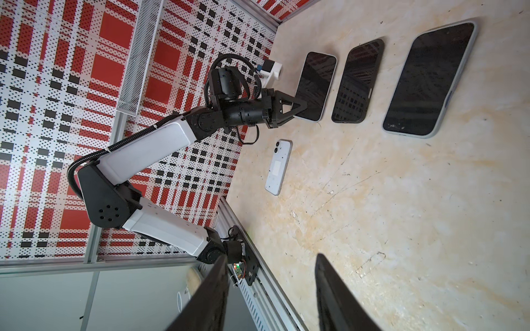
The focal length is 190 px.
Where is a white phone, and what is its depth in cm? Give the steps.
Position in the image: (284, 145)
Edges: (271, 193), (285, 140)
Span in pixels = √((285 - 271)² + (193 - 140)²) = 55 px
True span ≈ 14.8 cm
Distance = focal length · true span / span in pixels = 190 · 14.8 / 55 = 51.1 cm
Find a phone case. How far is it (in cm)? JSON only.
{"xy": [473, 22], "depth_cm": 23.8}
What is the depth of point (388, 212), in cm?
28.4
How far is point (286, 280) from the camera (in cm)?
42.5
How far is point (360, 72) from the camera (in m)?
0.365
